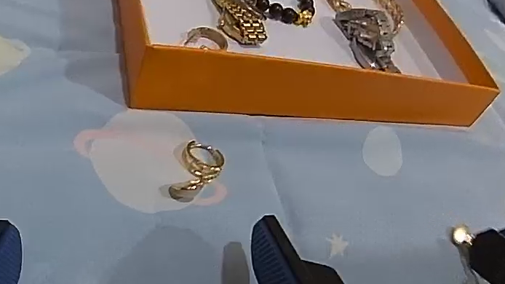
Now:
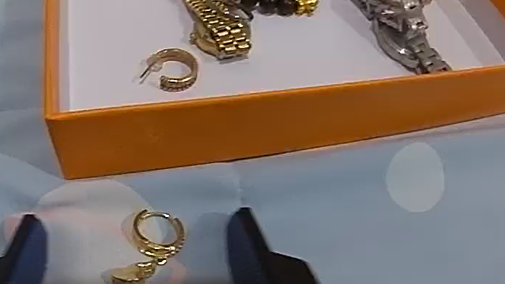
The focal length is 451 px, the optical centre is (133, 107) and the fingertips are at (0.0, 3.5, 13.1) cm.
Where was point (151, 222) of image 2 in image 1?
[197, 151]
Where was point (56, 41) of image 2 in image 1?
out of view
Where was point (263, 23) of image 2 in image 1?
[271, 25]
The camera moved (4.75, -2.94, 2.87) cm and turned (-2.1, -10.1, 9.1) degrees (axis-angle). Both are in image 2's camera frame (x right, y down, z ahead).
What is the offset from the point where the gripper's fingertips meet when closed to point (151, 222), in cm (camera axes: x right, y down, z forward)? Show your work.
Same point in image 1: (197, 151)
Lens distortion: small
Corrected for the turn = (197, 151) rotated by (2.1, 10.1, -9.1) degrees = (286, 118)
Parallax in x = 286 - 151 = 135 px
Pixels from centre = 286 - 133 = 153 px
Depth = (focal length * move right - pixels from centre * move ahead) / parallax = (451 * 4.75 - 153 * 2.87) / 135 = (2142.25 - 439.11) / 135 = 1703.14 / 135 = 12.6 cm
Right of the camera = (x - centre x) * depth / focal length = (151 - 133) * 12.6 / 451 = 0.5 cm
Down from the camera = (y - centre y) * depth / focal length = (222 - 107) * 12.6 / 451 = 3.2 cm
Offset = (right, down, depth) - fingertips = (0.5, 3.2, 12.6) - (0.0, 3.5, 13.1) = (0.5, -0.3, -0.5) cm
Would closing now pinch that exact spot? yes
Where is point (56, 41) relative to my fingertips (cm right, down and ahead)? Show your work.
Same point in image 1: out of view, so can't triangulate
Depth by eye: about 14.3 cm
Right of the camera = (x - centre x) * depth / focal length = (56 - 133) * 14.3 / 451 = -2.4 cm
Down from the camera = (y - centre y) * depth / focal length = (41 - 107) * 14.3 / 451 = -2.1 cm
Offset = (right, down, depth) - fingertips = (-2.4, -2.1, 14.3) - (0.0, 3.5, 13.1) = (-2.4, -5.6, 1.2) cm
Would closing now pinch that exact spot? no
